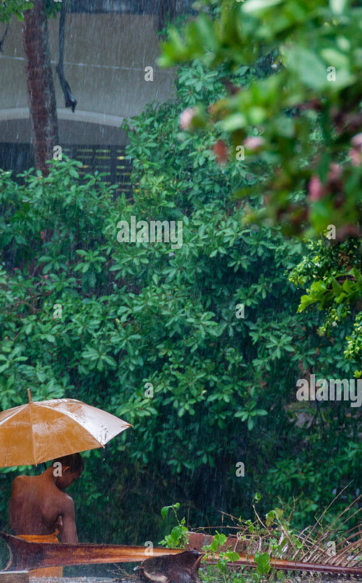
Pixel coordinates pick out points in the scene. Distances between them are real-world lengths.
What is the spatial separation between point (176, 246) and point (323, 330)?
7699mm

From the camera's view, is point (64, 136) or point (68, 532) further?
point (64, 136)

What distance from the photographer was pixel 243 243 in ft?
53.7

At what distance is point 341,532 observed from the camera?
15531mm

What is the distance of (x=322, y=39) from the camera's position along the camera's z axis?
2178mm

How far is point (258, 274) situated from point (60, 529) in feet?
14.6

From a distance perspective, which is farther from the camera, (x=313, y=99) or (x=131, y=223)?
(x=131, y=223)

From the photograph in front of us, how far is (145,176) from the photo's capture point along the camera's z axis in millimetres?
17569

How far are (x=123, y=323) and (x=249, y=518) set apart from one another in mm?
2452

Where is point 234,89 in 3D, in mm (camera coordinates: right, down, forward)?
(93, -352, 2820)

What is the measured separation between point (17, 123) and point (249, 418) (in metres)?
8.56

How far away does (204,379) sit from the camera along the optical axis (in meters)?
16.1

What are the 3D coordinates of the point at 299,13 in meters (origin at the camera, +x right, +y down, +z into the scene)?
(0.16, -0.38, 2.20)

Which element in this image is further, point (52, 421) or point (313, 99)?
point (52, 421)

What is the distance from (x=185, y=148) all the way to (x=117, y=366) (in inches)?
103

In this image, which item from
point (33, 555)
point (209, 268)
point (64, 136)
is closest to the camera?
point (33, 555)

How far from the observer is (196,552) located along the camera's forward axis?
10804mm

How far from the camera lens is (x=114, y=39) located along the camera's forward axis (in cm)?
2196

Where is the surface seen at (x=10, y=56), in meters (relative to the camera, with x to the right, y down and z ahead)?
(-2.30, -3.17, 21.81)

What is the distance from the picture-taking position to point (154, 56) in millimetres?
21708

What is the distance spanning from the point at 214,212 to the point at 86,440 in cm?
463

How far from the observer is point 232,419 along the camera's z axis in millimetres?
16838

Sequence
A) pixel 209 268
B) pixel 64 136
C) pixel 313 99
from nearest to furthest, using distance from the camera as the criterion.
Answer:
pixel 313 99 → pixel 209 268 → pixel 64 136
